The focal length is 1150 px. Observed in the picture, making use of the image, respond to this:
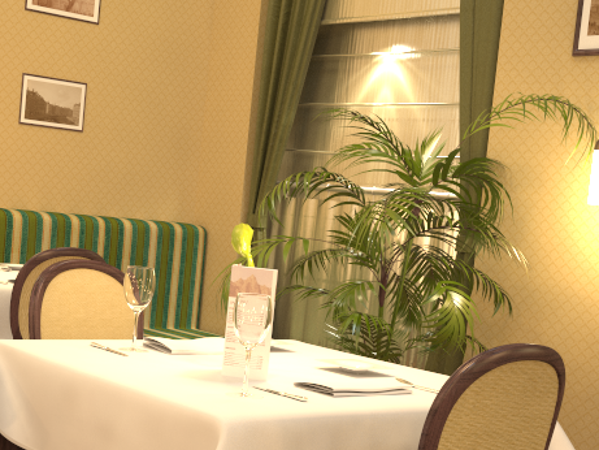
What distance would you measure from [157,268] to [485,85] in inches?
95.4

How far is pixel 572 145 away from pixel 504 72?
0.56 m

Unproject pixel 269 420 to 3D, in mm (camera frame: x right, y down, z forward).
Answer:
(-62, 406, 2375)

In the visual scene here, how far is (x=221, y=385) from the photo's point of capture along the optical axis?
2.67 meters

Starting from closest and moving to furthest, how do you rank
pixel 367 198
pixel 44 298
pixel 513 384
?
pixel 513 384 → pixel 44 298 → pixel 367 198

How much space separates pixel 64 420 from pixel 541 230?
3.36 m

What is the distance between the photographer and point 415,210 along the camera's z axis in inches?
210

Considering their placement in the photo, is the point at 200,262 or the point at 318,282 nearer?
the point at 318,282

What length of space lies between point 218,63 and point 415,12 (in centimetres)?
157

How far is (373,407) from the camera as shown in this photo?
8.56 feet

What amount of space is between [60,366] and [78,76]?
173 inches

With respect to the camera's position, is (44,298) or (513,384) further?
(44,298)

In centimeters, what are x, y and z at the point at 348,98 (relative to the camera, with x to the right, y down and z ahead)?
(29, -75, 692)

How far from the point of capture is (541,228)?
5572mm

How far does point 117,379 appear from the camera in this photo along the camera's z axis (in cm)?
260

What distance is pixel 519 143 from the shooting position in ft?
18.7

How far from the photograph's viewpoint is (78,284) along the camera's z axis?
3.68 m

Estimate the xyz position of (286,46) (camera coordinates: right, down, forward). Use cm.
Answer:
(-8, -108, 707)

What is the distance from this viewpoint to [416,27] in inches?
259

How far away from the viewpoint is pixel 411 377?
10.3 ft

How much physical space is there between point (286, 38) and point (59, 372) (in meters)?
4.60

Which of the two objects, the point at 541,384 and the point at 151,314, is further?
the point at 151,314

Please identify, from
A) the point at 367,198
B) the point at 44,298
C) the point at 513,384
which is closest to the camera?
the point at 513,384
